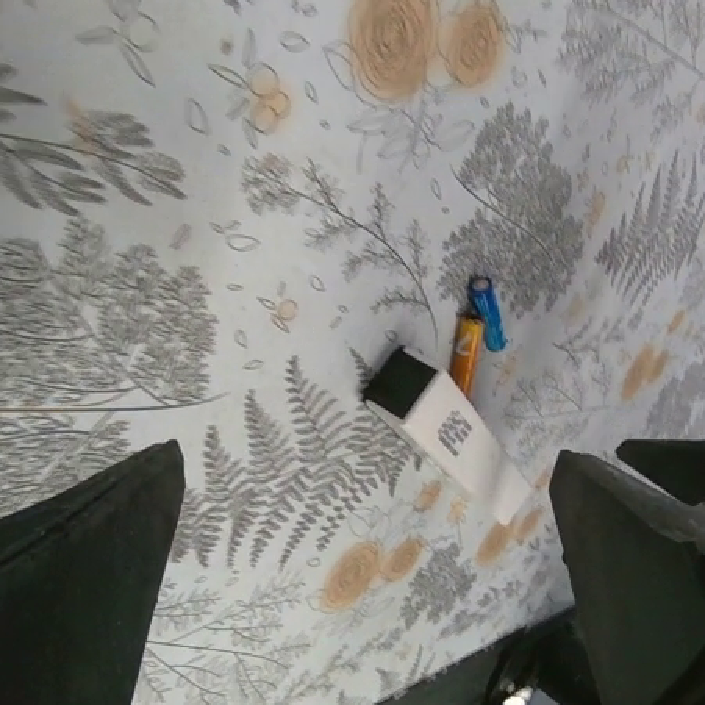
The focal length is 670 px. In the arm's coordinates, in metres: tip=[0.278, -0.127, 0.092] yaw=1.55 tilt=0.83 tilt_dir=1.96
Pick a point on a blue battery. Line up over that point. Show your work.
Blue battery: at (479, 288)
Going straight down, the gripper lands at: (173, 337)
Error right in the picture ≈ 0.141 m
Error up in the picture ≈ -0.029 m, ignoring height (the point only appears above the landing spot because of the viewpoint)
Picture right, in the arm's axes = (cos(yaw), sin(yaw)) = (cos(1.55), sin(1.55)) = (0.021, 1.000)
Picture up, in the arm's axes = (-sin(yaw), cos(yaw)) = (-1.000, 0.021)
Move = error right · picture right + error up · picture up = 0.141 · (0.021, 1.000) + (-0.029) · (-1.000, 0.021) = (0.032, 0.140) m
New position = tip + move = (0.278, -0.127) + (0.032, 0.140) = (0.310, 0.013) m
Length of the move = √(0.032² + 0.140²) = 0.144 m
Lined up to begin with (within 0.02 m)? 0.144 ≥ 0.02, so no
